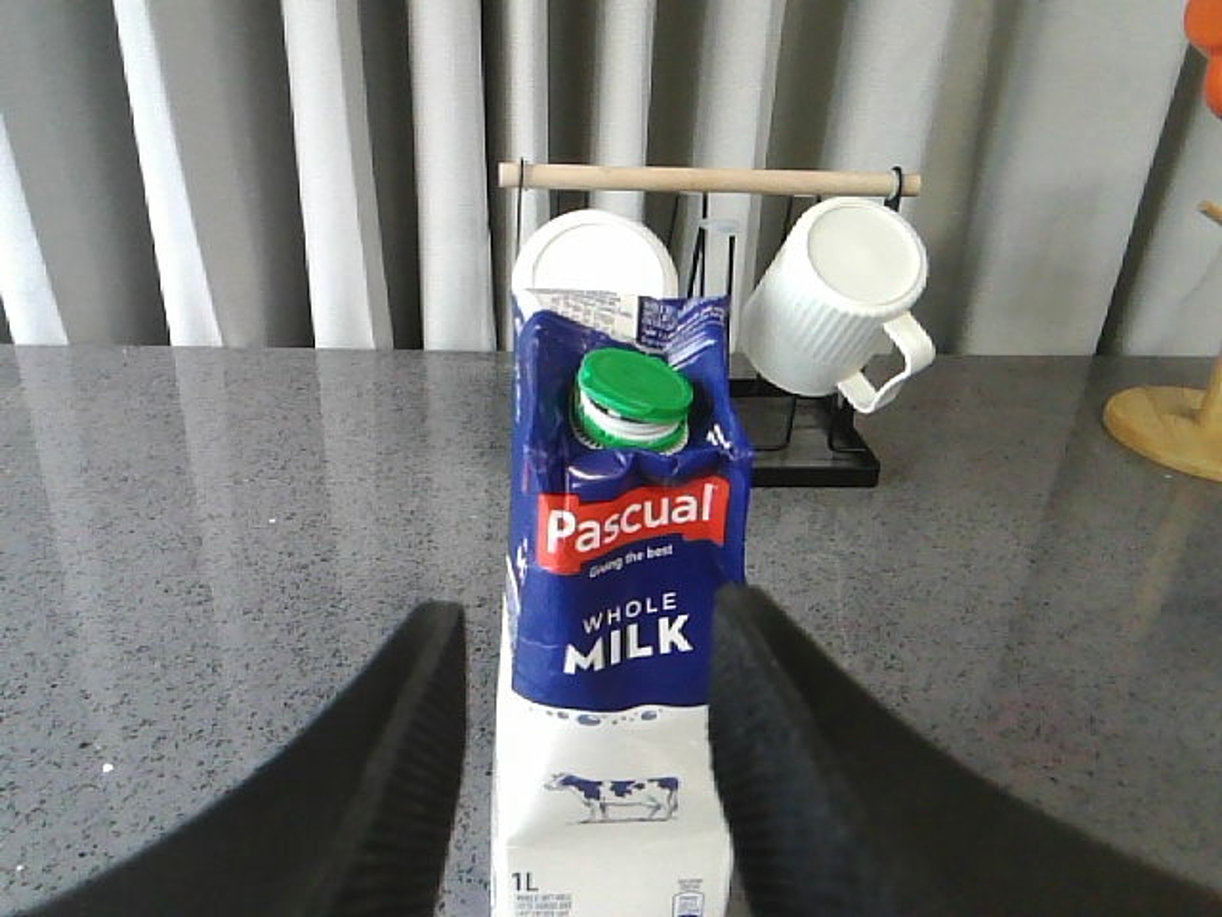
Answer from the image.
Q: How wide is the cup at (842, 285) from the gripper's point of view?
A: 9.8 cm, roughly.
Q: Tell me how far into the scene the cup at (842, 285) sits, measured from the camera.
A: The depth is 48.8 cm.
